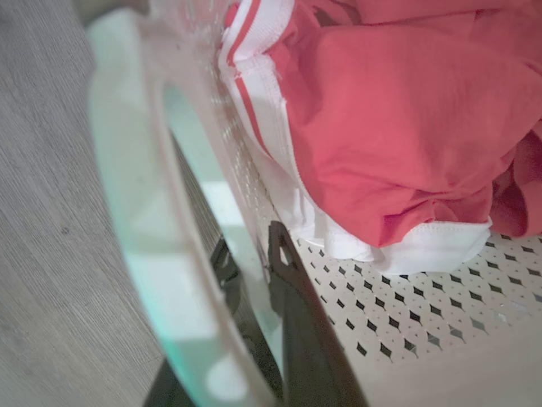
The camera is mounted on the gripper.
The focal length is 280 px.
Query: Which sits closer to the camera, the surface at (370, 339) or the surface at (328, 181), in this frame?
A: the surface at (328, 181)
B: the surface at (370, 339)
Result: A: the surface at (328, 181)
Query: how far apart the surface at (21, 255) and the surface at (328, 181)
A: 0.442 m
B: 0.204 m
Result: A: 0.442 m
Query: How far is the surface at (37, 384) from the surface at (392, 166)?
A: 1.115 m
B: 0.172 m
C: 0.598 m
D: 0.320 m
Result: C: 0.598 m
